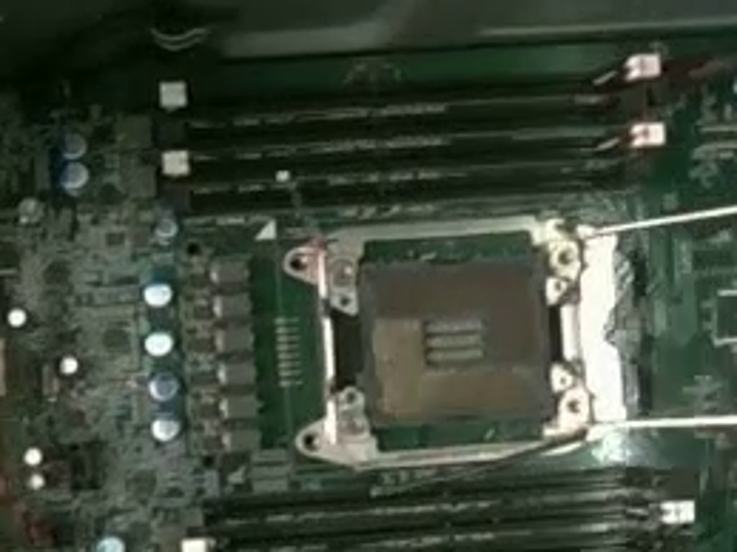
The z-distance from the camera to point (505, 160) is 37.0 centimeters.
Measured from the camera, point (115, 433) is 34.0 centimeters away.
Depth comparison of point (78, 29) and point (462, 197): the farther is point (462, 197).
